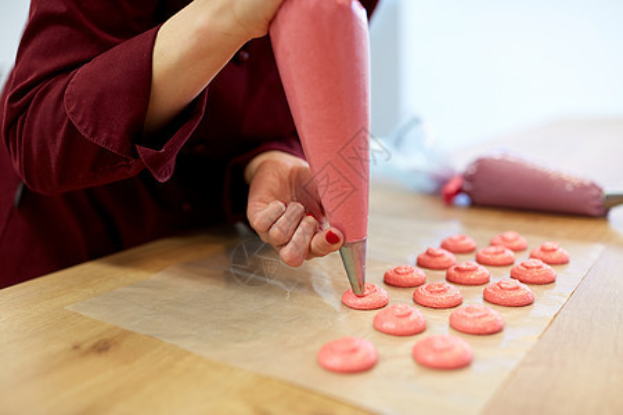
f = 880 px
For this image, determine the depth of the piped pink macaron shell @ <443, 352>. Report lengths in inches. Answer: Somewhere near 22.8 in.
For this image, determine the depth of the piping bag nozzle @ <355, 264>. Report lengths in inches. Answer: Somewhere near 26.0 in.
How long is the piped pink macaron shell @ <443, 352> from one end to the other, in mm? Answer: Approximately 39 mm.
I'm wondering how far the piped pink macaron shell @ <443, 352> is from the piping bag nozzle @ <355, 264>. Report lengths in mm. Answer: Around 111 mm.
